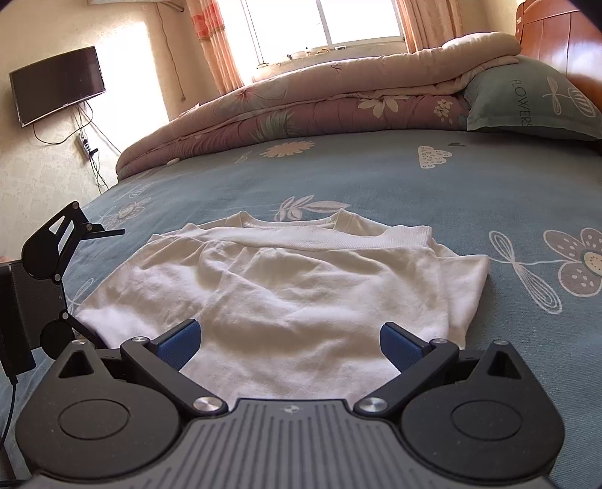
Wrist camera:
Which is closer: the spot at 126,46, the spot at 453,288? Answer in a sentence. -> Comparing the spot at 126,46 and the spot at 453,288, the smaller distance from the camera belongs to the spot at 453,288.
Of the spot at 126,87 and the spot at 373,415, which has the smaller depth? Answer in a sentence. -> Of the two, the spot at 126,87 and the spot at 373,415, the one nearest the camera is the spot at 373,415.
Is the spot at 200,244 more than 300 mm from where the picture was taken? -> yes
